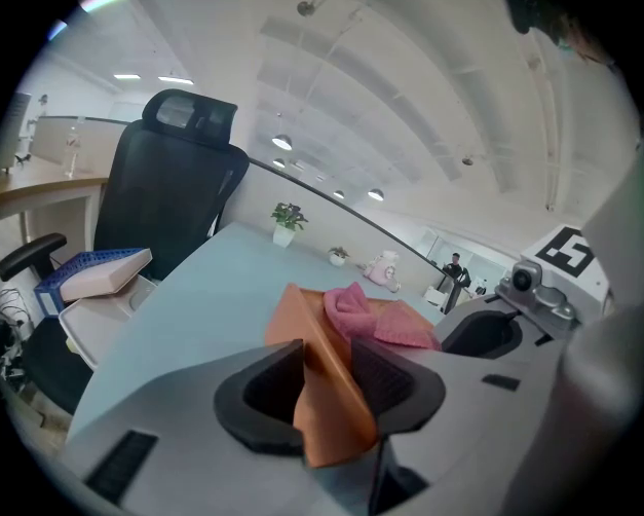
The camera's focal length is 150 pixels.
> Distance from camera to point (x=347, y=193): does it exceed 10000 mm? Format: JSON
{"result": false}
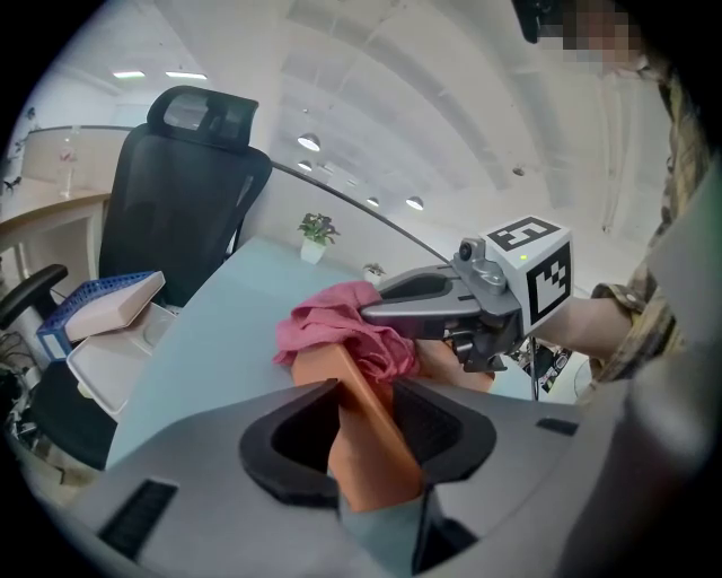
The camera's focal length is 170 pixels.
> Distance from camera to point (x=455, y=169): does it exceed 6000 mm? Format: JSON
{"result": false}
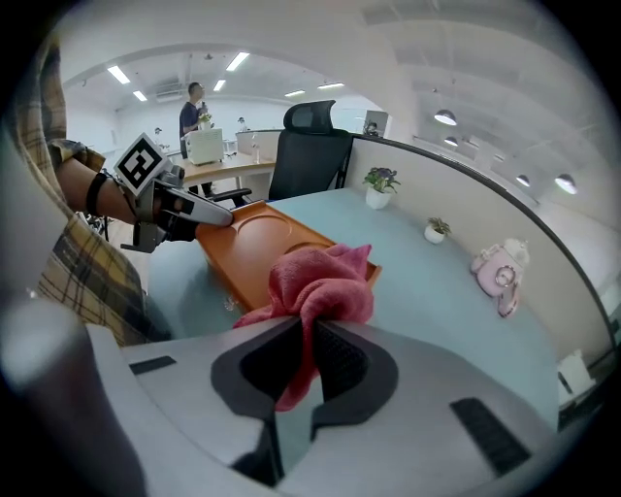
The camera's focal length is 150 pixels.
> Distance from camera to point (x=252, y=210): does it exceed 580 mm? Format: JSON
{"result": false}
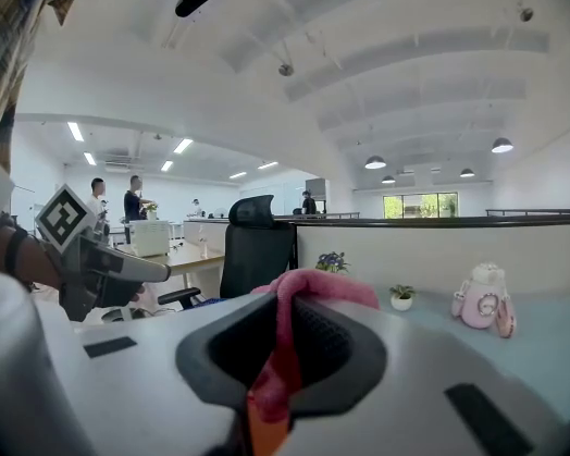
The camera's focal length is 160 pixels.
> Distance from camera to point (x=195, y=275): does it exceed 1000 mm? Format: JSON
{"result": true}
